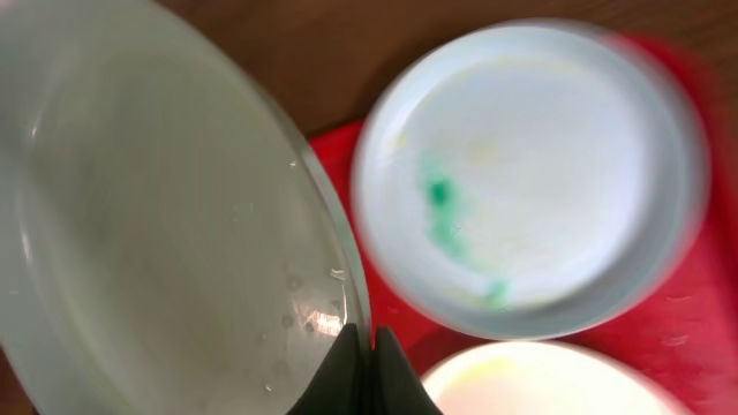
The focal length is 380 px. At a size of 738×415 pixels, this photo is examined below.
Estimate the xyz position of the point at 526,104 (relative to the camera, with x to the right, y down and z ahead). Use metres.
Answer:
(0.100, -0.064, 0.232)

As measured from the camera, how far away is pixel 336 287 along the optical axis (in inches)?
4.87

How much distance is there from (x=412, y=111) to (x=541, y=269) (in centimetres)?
13.1

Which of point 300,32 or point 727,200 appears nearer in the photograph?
point 727,200

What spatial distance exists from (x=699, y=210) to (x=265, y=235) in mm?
234

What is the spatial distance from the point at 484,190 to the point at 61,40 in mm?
222

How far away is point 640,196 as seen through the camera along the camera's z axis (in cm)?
21.4

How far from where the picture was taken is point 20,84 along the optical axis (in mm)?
132

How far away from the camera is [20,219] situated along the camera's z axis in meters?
0.145

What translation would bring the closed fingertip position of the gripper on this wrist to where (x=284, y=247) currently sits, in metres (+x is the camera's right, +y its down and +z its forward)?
(-0.027, -0.021, 0.031)

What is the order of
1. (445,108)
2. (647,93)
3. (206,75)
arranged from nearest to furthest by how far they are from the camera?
(206,75) → (647,93) → (445,108)

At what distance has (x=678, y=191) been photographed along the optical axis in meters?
0.199

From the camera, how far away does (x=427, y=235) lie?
0.848 ft

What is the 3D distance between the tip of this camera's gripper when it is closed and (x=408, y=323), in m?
0.185

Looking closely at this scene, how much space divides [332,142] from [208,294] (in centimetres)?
17.8

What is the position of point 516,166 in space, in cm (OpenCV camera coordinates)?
(9.6, -2.5, 23.8)

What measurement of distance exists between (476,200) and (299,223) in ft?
0.518

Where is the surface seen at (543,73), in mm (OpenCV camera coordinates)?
(108, -81, 226)

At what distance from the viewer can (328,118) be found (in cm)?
30.1

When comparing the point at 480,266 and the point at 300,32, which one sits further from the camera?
the point at 300,32

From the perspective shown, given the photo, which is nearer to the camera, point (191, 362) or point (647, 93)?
point (191, 362)

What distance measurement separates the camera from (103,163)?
5.38 inches

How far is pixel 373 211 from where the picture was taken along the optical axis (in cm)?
25.9

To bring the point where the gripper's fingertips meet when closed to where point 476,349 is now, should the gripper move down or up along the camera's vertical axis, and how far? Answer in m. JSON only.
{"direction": "down", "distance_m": 0.056}

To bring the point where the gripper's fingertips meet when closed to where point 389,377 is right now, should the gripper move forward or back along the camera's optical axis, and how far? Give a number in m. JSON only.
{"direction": "back", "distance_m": 0.029}

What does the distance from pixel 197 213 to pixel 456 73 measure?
0.183 metres

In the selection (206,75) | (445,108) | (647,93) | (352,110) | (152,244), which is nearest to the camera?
(206,75)
